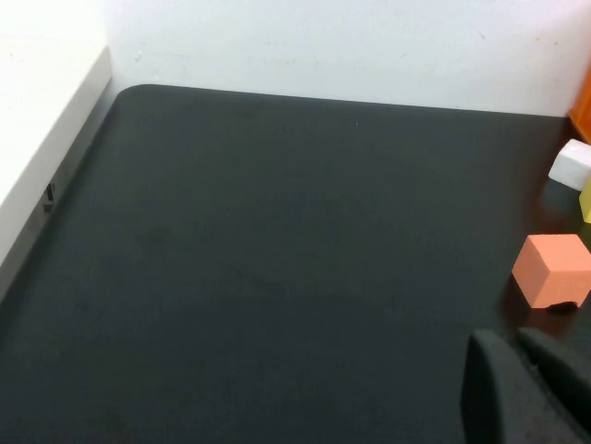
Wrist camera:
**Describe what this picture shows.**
A mostly empty black surface bordered by white panels, with a few small colored blocks along the right edge and dark gripper fingers at the lower right.

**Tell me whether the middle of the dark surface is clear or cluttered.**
The middle of the dark surface is clear.

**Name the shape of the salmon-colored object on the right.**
Roughly a cube

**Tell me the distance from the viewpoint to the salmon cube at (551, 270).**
~37.2 centimetres

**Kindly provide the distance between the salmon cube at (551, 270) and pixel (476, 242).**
~8.1 centimetres

